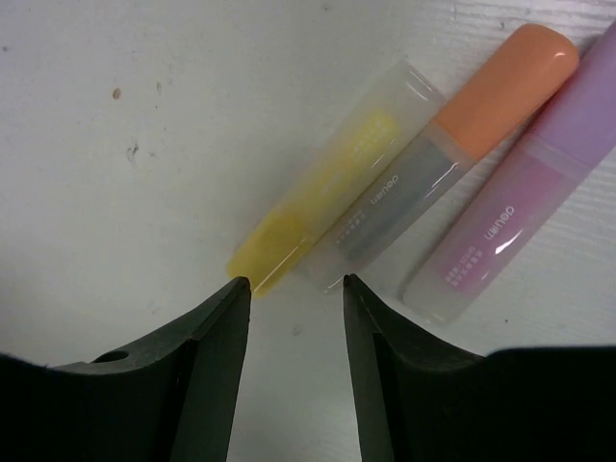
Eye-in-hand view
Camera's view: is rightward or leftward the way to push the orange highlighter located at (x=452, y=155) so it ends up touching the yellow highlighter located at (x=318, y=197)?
Leftward.
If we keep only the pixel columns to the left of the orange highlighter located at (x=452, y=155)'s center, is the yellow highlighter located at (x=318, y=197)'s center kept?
Yes.
